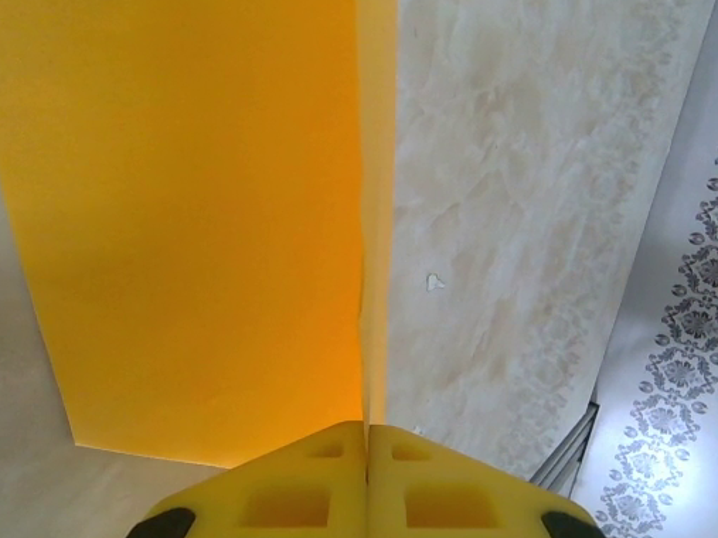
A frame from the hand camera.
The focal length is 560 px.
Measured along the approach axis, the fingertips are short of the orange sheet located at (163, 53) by 2.5 centimeters.
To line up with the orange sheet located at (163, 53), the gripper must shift left.
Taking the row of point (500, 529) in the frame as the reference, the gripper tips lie above it.
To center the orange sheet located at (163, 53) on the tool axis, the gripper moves 3.3 centimeters to the left and 6.1 centimeters up.
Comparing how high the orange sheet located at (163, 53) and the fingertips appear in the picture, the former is higher.
